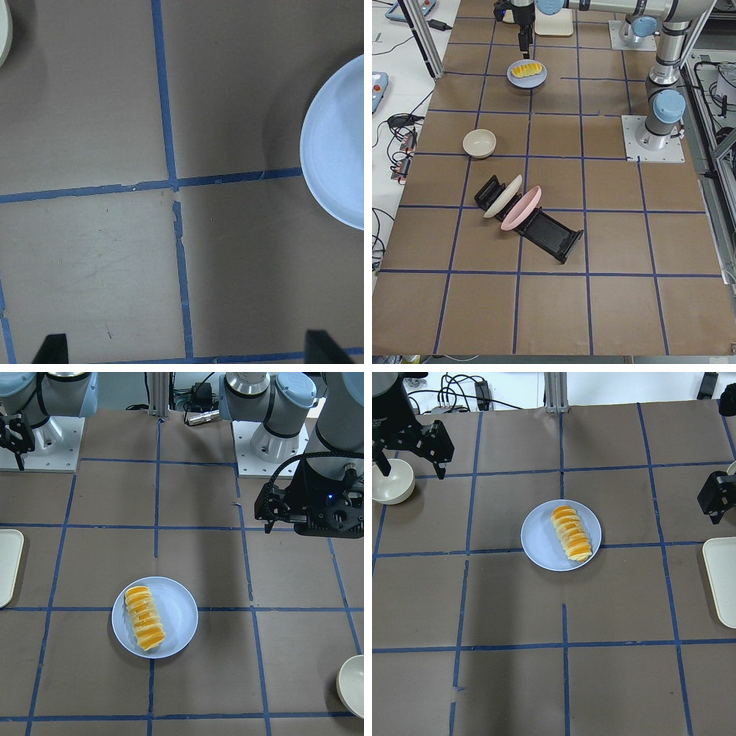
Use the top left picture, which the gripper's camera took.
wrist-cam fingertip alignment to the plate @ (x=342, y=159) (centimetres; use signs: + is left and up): (-20.3, 7.4)
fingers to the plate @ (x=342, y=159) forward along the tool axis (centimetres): 29.6
